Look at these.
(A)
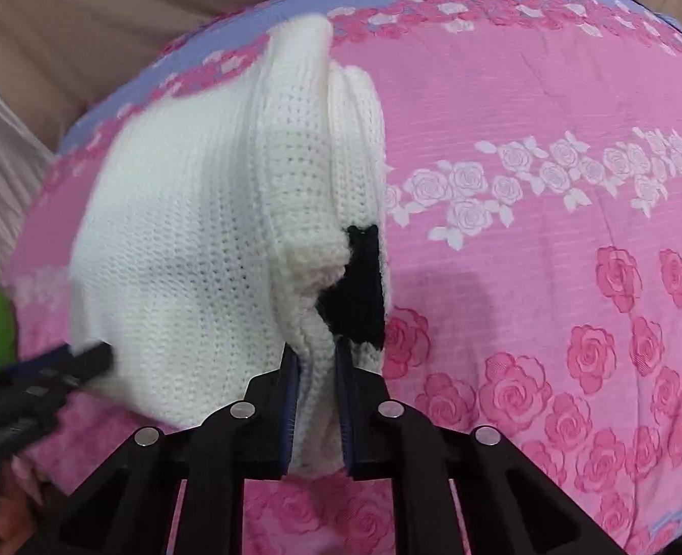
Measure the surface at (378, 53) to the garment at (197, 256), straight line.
10.1 inches
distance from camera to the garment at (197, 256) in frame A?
5.1 inches
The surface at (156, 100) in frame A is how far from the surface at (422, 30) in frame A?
14.8 inches
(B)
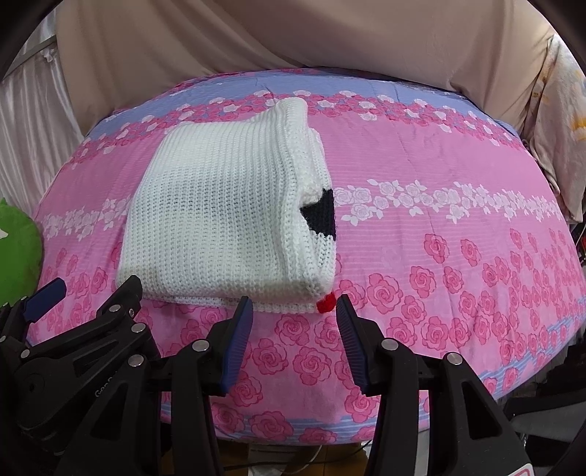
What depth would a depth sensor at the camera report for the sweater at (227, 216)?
7.6 inches
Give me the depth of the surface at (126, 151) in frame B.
14.0 inches
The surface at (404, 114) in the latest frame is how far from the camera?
15.2 inches
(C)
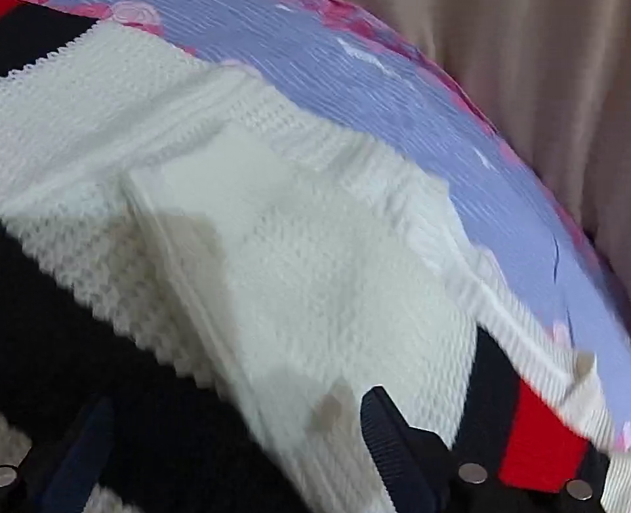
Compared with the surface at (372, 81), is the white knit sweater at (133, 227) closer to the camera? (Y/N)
Y
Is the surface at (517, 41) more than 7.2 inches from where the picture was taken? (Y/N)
Y
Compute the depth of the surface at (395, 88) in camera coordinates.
13.3 inches
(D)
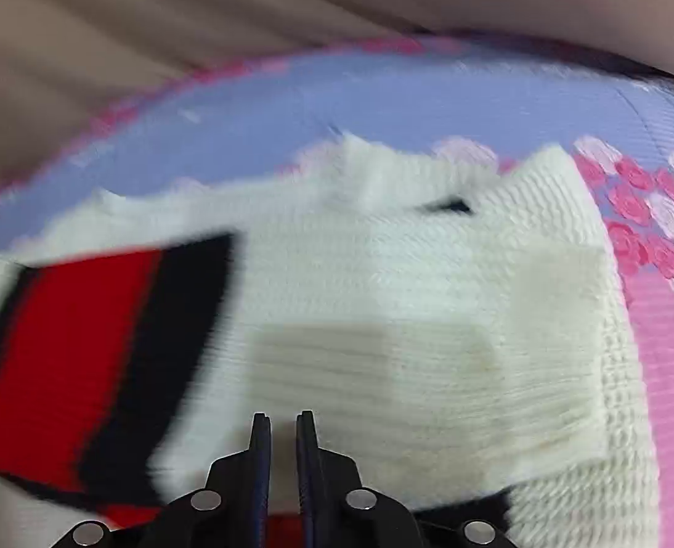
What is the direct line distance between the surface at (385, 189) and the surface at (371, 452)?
6.0 inches
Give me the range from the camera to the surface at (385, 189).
8.9 inches
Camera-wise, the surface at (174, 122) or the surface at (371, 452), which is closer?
The surface at (371, 452)
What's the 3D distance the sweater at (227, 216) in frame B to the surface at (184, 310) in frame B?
4.2 inches
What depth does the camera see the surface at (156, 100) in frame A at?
13.9 inches
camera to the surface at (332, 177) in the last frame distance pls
9.6 inches
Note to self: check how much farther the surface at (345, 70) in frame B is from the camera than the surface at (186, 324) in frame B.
12.6 inches
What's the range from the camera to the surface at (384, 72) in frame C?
13.6 inches
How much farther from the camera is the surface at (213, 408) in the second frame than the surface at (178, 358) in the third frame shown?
1.4 inches
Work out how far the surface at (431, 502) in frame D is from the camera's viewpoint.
4.2 inches
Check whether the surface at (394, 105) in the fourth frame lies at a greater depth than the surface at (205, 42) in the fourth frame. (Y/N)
N
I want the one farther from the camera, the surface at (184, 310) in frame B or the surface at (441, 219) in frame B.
The surface at (441, 219) in frame B
